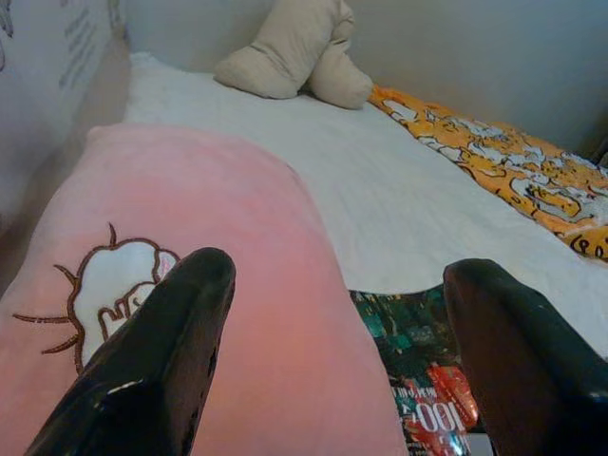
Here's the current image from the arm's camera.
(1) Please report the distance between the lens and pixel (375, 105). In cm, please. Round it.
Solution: Roughly 131 centimeters.
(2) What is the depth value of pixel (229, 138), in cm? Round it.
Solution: Roughly 38 centimeters.
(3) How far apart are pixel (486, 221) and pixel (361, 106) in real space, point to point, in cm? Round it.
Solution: Roughly 62 centimeters.
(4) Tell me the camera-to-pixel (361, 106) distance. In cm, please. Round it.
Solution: Roughly 120 centimeters.
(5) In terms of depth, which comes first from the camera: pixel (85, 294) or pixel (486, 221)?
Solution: Pixel (85, 294).
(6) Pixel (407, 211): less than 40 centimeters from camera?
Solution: No.
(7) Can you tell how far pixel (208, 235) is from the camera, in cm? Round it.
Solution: Roughly 23 centimeters.
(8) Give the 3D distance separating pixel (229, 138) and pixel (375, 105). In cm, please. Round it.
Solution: Roughly 104 centimeters.
